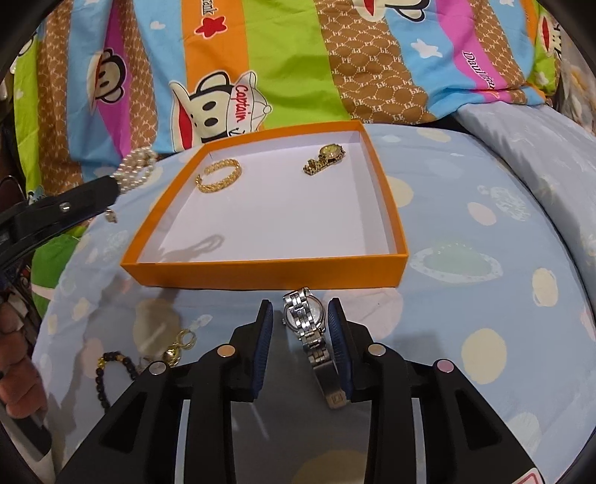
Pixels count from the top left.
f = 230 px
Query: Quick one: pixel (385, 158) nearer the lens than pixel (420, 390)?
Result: No
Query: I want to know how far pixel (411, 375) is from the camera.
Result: 66 millimeters
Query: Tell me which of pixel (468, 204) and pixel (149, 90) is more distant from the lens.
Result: Pixel (149, 90)
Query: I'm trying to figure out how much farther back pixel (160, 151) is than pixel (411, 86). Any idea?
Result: 130 millimeters
